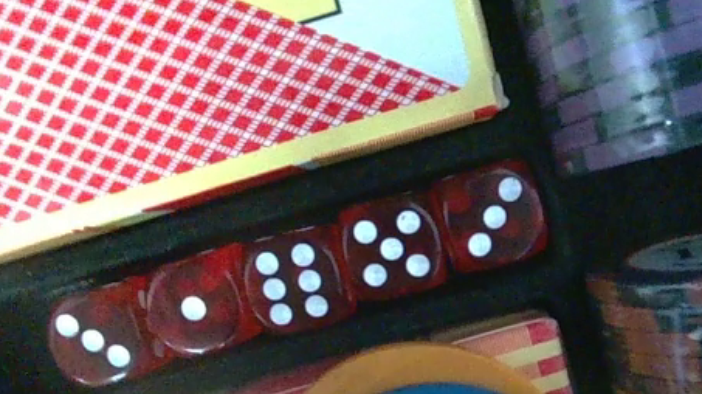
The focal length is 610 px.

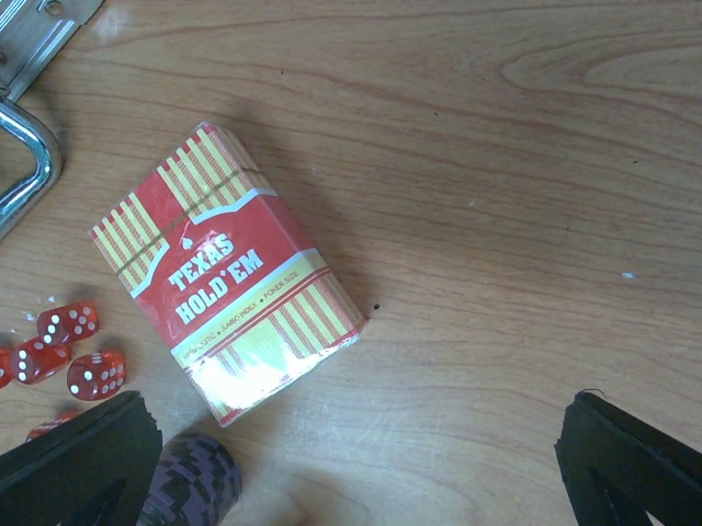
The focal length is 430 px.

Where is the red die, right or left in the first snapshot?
right
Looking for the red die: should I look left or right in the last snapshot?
left
